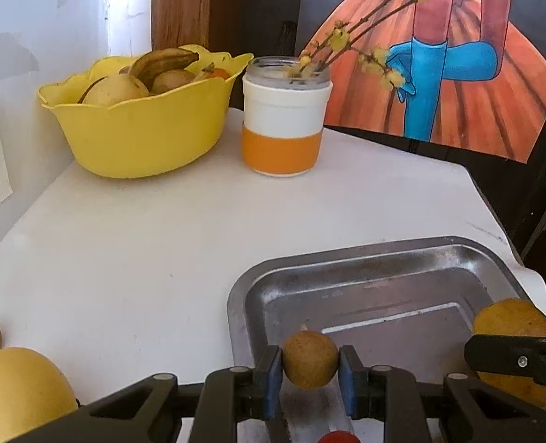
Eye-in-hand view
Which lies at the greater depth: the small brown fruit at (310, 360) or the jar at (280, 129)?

The jar

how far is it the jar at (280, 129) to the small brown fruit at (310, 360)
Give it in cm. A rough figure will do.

Approximately 22 centimetres

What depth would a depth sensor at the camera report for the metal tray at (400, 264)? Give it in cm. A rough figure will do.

Approximately 23 centimetres

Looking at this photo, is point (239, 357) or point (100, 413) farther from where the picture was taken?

Point (239, 357)

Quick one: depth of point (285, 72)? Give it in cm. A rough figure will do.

Approximately 28 centimetres

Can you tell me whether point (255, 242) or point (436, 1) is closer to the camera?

Point (255, 242)

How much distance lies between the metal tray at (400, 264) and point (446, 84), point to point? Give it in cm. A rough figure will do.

Approximately 54 centimetres

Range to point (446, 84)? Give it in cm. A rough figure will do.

Approximately 60 centimetres

